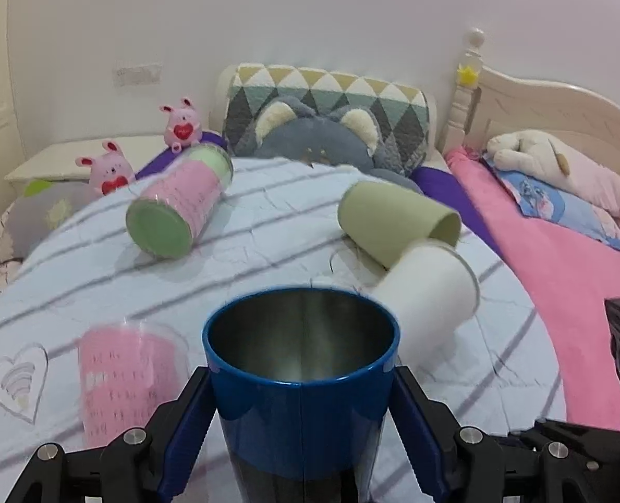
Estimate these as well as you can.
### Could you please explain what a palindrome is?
A palindrome is a word or phrase that reads the same forwards and backwards.

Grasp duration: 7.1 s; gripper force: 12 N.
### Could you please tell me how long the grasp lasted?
The grasp lasted 7.1 s.

### Distance from the blue cup @ (302, 405) to the surface at (572, 301), in cm?
Around 74.1 cm.

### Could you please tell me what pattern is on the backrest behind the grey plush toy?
Triangles or diamonds

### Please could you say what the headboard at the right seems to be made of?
The headboard seems to be made of painted wood.

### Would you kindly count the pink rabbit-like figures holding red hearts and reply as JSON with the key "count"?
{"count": 2}

